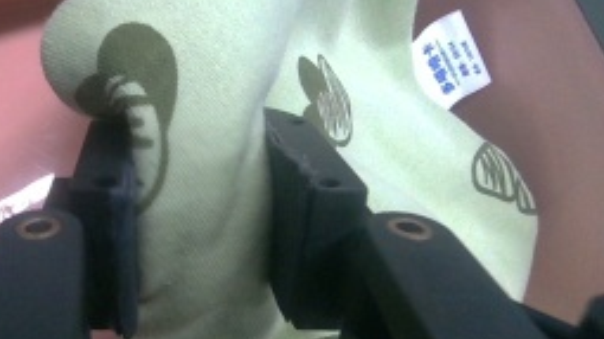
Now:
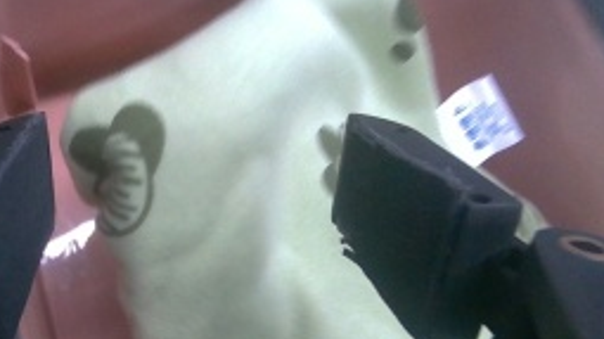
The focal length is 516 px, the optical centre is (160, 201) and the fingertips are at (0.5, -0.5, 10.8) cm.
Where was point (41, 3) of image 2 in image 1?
out of view
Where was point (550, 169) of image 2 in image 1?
[511, 116]
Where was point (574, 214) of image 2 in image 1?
[529, 162]
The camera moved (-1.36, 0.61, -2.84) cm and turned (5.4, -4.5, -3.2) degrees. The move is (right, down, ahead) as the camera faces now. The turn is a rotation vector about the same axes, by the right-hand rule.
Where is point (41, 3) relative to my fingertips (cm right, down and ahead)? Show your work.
In image 1: out of view, so can't triangulate
Estimated depth ≈ 16.1 cm
Right of the camera = (x - centre x) × depth / focal length = (41 - 160) × 16.1 / 516 = -3.7 cm
Down from the camera = (y - centre y) × depth / focal length = (3 - 201) × 16.1 / 516 = -6.2 cm
Offset = (right, down, depth) - fingertips = (-3.7, -6.2, 16.1) - (0.5, -0.5, 10.8) = (-4.2, -5.7, 5.3) cm
Is that point where the fingertips would close? no
